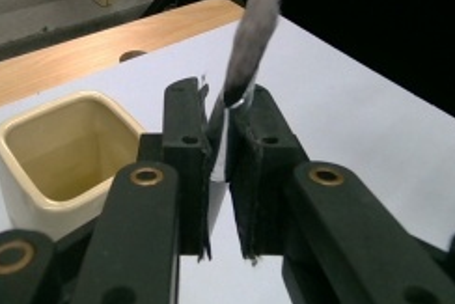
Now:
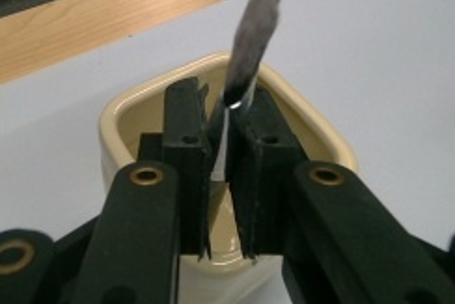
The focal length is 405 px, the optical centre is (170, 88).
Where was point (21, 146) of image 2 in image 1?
out of view
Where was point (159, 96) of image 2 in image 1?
[39, 120]
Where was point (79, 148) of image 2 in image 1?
out of view
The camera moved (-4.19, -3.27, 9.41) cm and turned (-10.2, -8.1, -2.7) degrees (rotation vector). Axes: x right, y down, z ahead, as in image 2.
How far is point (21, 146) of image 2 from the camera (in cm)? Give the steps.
Match in image 1: out of view, so can't triangulate
Depth ≈ 26.6 cm
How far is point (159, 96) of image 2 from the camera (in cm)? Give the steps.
Match in image 1: (39, 120)
Lens distortion: small
Corrected for the turn = (39, 120) rotated by (10.2, 8.1, 2.7) degrees = (100, 43)
Parallax in x = 100 − 159 = -59 px
Pixels from centre = 100 − 170 = -70 px
Depth = (focal length × move right − pixels from centre × move ahead) ÷ parallax = (405 × (-4.19) − (-70) × 9.41) ÷ (-59) = (-1696.95 − (-658.7)) ÷ (-59) = -1038.25 ÷ (-59) = 17.6 cm
